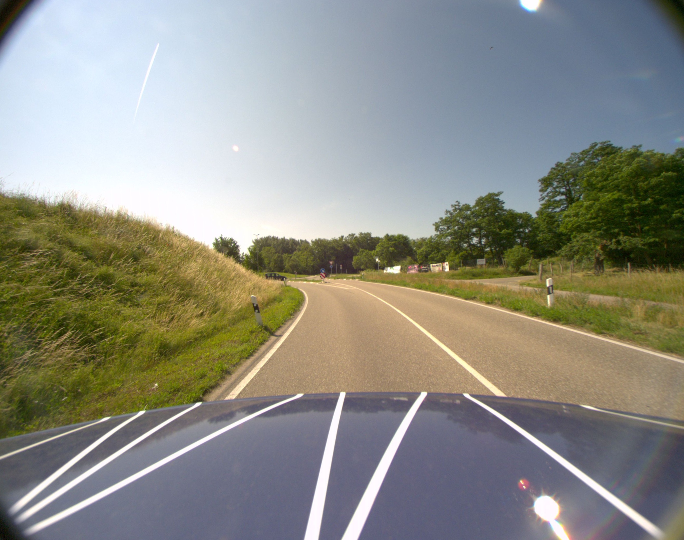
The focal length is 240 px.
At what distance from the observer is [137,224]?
43.7 feet

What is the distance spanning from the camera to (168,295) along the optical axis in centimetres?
822

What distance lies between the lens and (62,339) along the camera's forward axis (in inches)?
173

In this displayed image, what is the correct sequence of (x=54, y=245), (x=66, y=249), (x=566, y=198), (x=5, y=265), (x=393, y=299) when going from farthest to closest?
(x=566, y=198)
(x=393, y=299)
(x=66, y=249)
(x=54, y=245)
(x=5, y=265)

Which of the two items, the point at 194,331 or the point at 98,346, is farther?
the point at 194,331

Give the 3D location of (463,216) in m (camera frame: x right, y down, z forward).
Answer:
(35.31, -16.48, 70.55)

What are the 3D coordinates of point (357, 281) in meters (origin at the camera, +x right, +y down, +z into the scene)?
(1.88, 1.12, 31.47)

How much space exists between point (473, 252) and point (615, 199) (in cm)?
5722

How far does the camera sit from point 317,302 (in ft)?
43.0

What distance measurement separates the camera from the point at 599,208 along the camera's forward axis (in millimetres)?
23919

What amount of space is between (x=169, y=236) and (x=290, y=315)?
10.4m

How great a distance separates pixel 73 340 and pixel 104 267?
4568 mm

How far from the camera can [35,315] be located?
463 cm

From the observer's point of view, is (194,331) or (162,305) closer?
(194,331)

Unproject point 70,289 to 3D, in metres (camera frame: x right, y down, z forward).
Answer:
(-6.61, 0.40, 5.81)

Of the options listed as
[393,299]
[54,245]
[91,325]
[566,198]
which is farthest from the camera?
[566,198]

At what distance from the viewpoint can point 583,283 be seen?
1618 cm

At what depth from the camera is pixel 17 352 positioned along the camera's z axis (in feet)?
12.6

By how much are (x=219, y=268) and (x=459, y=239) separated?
2369 inches

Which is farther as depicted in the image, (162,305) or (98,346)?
(162,305)

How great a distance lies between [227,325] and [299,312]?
3.03 m

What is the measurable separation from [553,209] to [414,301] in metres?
59.3

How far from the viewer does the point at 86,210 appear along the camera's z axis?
9.72 m
